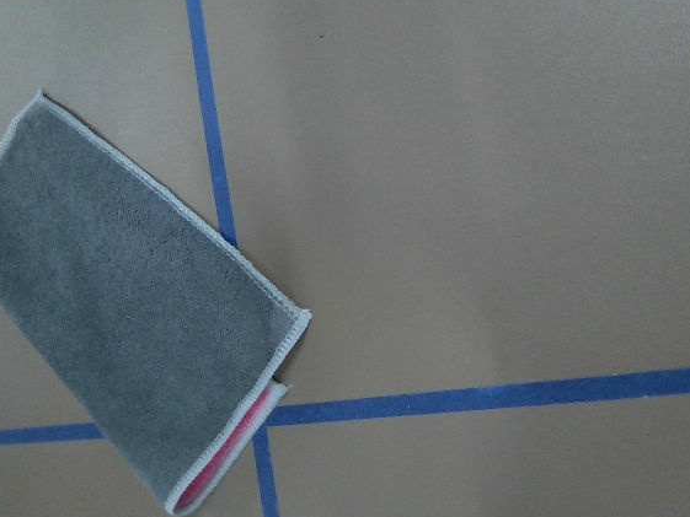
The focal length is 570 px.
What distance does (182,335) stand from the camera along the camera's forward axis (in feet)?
1.059

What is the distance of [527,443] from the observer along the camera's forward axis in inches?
9.61

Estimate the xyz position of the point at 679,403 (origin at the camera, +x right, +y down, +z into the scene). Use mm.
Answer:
(132, 58, 220)

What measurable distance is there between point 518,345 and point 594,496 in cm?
6.9

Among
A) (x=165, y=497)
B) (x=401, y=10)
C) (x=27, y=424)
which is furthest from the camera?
(x=27, y=424)

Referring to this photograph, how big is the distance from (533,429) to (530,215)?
3.66 inches

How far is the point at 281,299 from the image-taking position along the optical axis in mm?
294

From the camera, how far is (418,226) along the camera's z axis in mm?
267

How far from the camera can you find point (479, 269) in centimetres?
25.4

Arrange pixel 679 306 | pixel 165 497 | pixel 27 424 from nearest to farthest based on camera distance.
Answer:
pixel 679 306 < pixel 165 497 < pixel 27 424

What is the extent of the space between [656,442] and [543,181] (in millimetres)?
116

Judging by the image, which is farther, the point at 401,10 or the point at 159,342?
the point at 159,342

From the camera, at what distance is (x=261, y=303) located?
0.982ft

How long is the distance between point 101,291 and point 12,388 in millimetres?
102

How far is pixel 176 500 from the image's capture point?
12.52 inches

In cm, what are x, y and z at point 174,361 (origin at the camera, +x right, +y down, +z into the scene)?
(-9.7, 5.9, 32.6)

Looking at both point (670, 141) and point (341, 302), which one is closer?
point (670, 141)

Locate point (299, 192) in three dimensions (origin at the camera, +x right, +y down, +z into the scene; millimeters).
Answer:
(-23, -34, 294)

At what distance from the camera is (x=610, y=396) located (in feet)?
0.757

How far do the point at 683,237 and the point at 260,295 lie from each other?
197 mm

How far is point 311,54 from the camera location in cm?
29.2

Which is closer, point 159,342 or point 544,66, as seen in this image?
point 544,66

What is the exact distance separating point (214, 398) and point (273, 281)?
74 millimetres
